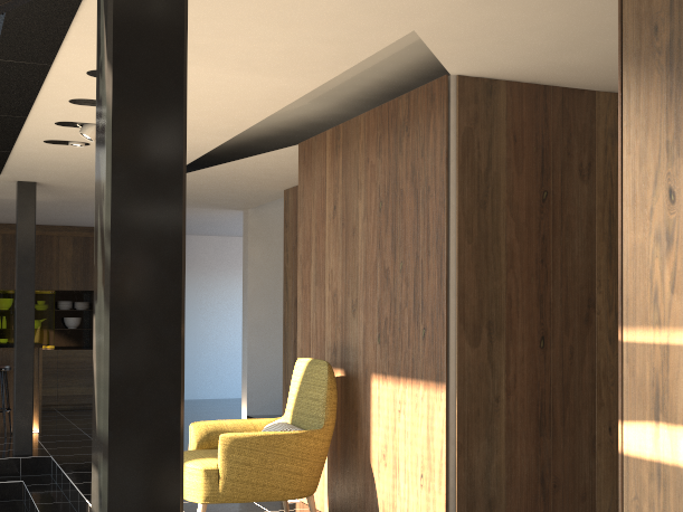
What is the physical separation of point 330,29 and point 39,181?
6048 mm

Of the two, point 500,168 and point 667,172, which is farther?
point 500,168

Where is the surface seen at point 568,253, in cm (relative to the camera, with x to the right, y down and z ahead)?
(129, -2, 562)

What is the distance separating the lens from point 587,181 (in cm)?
569

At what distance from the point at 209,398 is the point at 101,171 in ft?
47.0

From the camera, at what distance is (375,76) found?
6.79 metres

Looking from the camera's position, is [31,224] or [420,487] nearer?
[420,487]

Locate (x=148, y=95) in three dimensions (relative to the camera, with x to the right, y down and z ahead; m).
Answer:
(-0.43, -0.36, 2.24)

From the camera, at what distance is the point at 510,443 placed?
5407mm

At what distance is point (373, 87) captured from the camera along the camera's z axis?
7115 mm

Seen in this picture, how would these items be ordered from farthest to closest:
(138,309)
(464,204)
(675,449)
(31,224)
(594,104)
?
(31,224)
(594,104)
(464,204)
(675,449)
(138,309)

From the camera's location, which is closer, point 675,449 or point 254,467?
point 675,449

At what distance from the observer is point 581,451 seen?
5.58 metres

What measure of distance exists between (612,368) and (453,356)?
1.03 meters

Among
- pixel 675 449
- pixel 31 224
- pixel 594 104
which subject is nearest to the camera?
pixel 675 449

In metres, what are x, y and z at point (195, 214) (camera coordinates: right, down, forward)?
(-1.90, -0.54, 12.92)

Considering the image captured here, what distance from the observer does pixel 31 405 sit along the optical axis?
9742 mm

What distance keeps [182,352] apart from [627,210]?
156 cm

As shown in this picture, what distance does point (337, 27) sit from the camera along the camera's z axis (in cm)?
454

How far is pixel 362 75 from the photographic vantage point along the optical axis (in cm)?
676

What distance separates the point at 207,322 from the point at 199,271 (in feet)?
2.81

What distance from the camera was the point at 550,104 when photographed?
562cm

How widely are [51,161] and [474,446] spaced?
491cm
